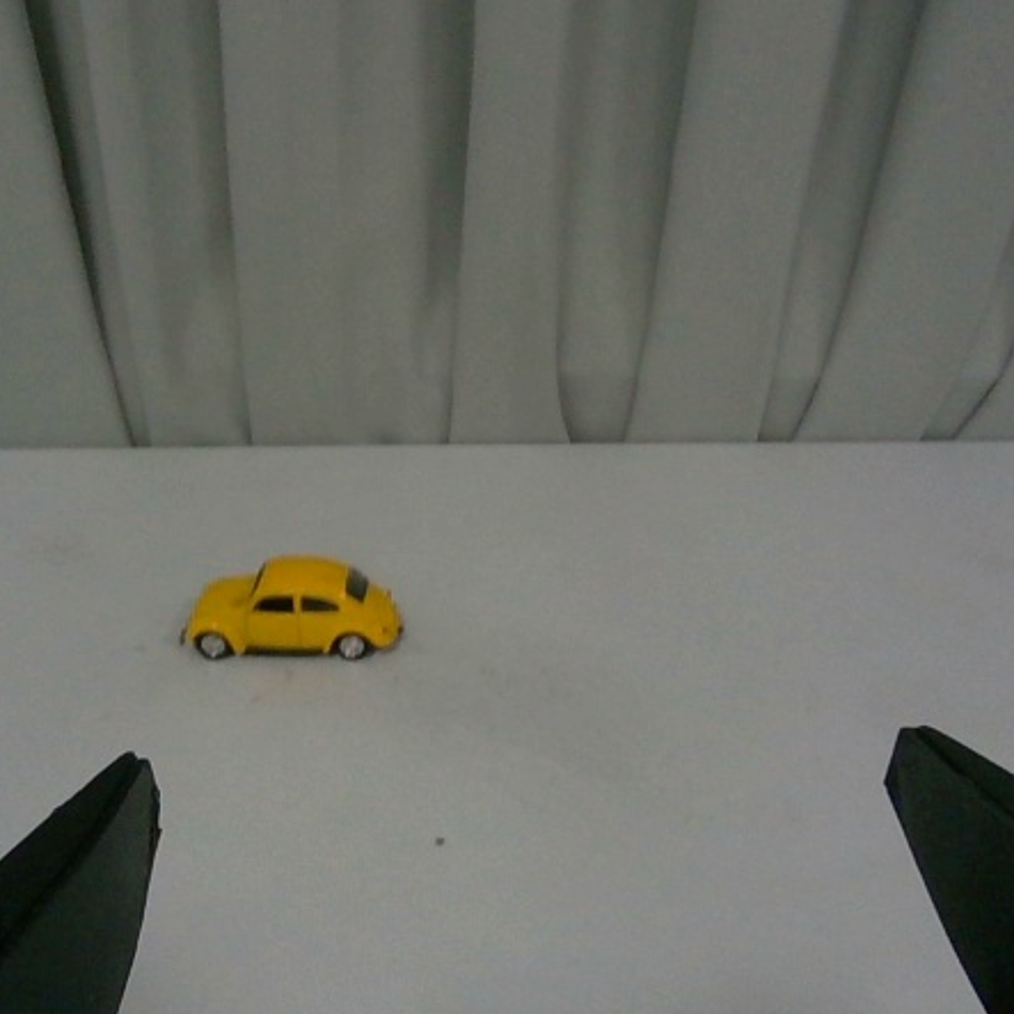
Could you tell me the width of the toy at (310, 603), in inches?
2.0 inches

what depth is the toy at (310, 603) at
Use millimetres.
471 millimetres

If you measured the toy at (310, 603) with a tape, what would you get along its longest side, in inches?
4.2 inches

